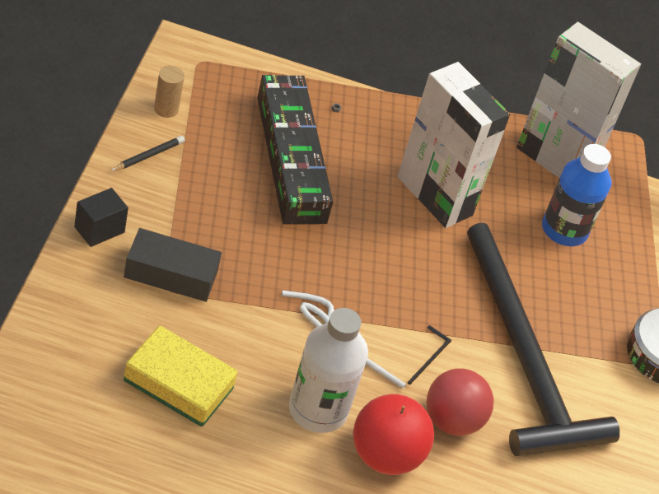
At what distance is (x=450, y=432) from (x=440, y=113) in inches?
13.87

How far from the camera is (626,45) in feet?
10.689

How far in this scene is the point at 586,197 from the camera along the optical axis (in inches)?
73.37

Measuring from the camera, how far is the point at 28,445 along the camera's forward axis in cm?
162.7

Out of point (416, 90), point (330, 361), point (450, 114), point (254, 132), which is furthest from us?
point (416, 90)

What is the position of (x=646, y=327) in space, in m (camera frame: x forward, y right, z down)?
(1.819, 0.333, 0.085)

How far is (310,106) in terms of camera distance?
194.0 centimetres

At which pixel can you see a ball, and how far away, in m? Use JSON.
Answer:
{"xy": [460, 402], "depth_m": 1.679}

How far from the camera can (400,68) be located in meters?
3.100

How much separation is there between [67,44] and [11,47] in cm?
9.6

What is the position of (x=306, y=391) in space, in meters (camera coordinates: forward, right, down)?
(1.662, -0.023, 0.139)

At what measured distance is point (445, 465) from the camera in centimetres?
170.0

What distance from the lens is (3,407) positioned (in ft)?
5.413

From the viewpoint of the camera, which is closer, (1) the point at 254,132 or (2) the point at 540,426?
(2) the point at 540,426

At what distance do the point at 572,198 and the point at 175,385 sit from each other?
0.496 metres

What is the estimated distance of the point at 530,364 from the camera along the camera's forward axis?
1775 millimetres

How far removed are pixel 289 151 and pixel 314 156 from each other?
2.8cm

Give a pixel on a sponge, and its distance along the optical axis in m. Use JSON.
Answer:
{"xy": [179, 375], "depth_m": 1.675}

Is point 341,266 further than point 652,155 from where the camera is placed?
No
